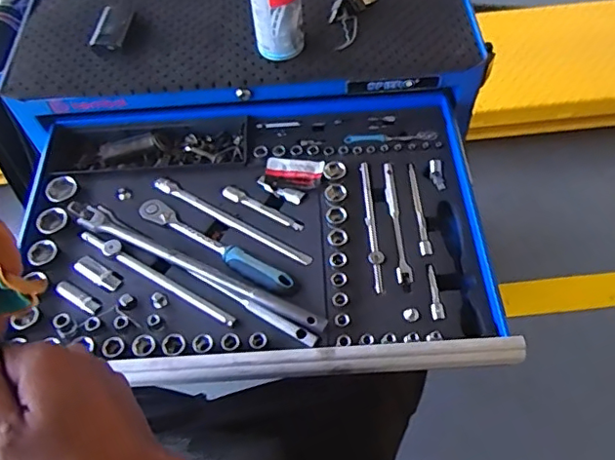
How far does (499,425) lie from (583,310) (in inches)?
16.51

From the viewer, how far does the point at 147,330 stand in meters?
0.643

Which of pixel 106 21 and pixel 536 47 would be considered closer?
pixel 106 21

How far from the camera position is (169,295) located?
0.671 metres

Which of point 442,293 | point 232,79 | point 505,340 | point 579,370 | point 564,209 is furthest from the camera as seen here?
point 564,209

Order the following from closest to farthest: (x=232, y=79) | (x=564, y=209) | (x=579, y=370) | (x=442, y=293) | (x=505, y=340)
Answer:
(x=505, y=340), (x=442, y=293), (x=232, y=79), (x=579, y=370), (x=564, y=209)

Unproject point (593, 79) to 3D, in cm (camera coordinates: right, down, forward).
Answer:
(94.4, -49.9, 181.1)

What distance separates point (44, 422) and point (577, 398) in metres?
1.478

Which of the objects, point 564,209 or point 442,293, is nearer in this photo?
point 442,293

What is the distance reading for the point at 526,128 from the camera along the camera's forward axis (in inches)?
69.71

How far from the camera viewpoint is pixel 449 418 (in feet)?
4.855

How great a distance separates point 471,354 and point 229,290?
0.942 feet

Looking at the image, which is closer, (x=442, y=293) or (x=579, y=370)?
(x=442, y=293)

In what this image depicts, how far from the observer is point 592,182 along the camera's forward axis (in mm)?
1749

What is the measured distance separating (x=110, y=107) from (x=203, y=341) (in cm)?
37.9

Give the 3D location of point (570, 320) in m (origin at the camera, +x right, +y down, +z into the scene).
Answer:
(0.746, 0.256, 1.553)

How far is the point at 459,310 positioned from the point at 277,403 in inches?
10.06

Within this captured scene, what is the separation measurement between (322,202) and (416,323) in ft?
0.665

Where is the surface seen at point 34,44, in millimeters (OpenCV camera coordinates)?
(-399, -272, 801)

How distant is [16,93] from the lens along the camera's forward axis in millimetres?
755

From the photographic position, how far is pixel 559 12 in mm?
1958

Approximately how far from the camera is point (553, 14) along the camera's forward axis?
1.949 metres

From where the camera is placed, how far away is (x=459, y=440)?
144.7 cm
